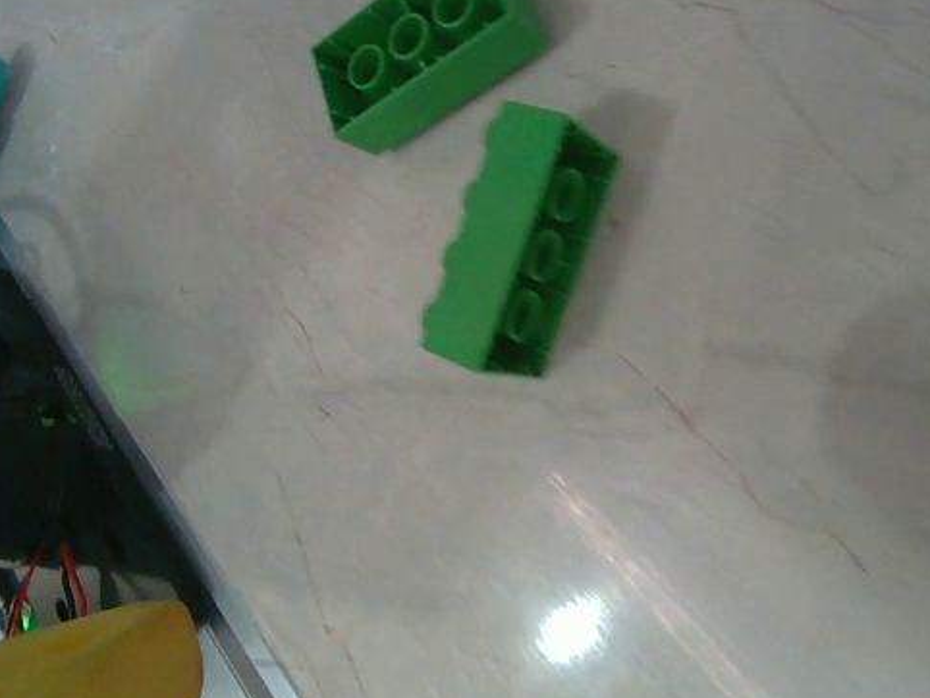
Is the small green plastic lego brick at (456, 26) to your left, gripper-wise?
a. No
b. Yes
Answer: b
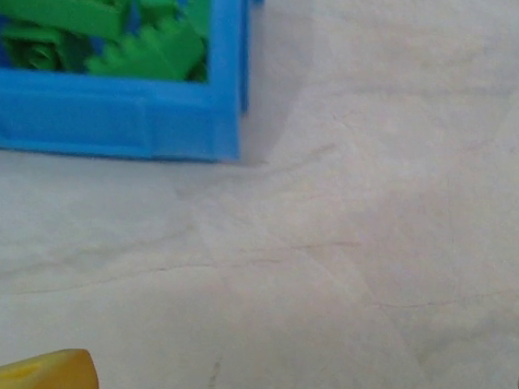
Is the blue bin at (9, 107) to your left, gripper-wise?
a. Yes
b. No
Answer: a
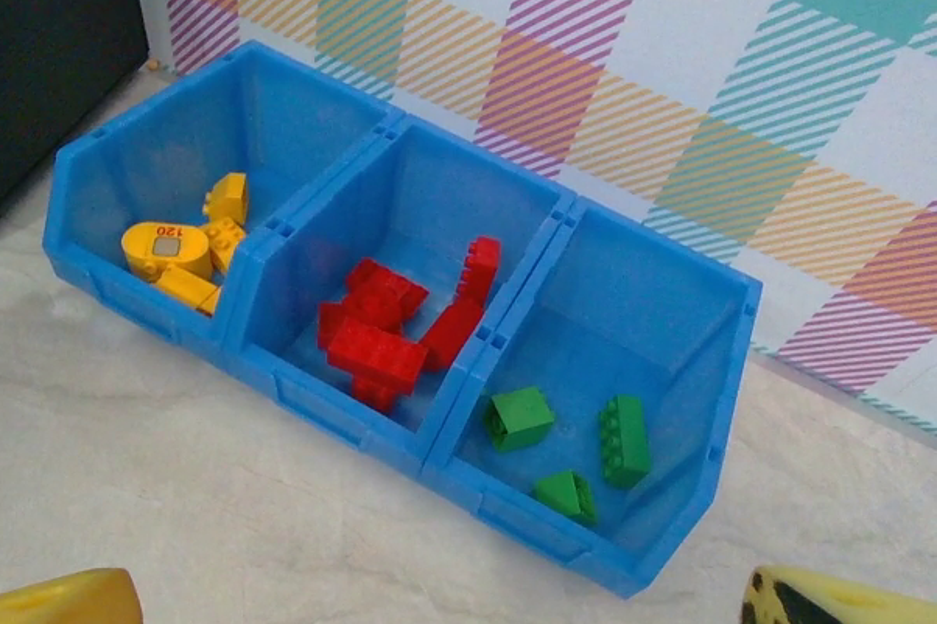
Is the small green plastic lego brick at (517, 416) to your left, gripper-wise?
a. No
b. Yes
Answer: a
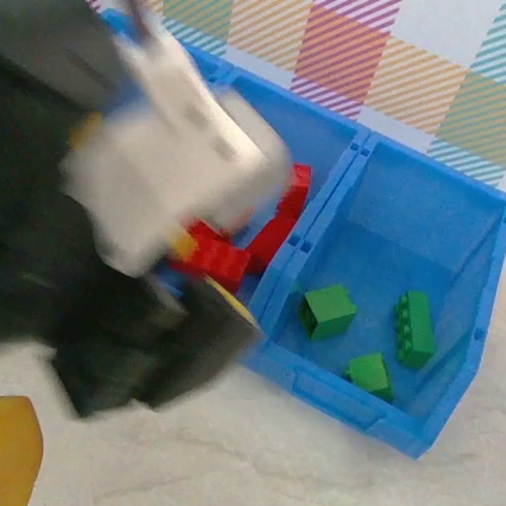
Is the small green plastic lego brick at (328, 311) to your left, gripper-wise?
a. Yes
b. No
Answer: b
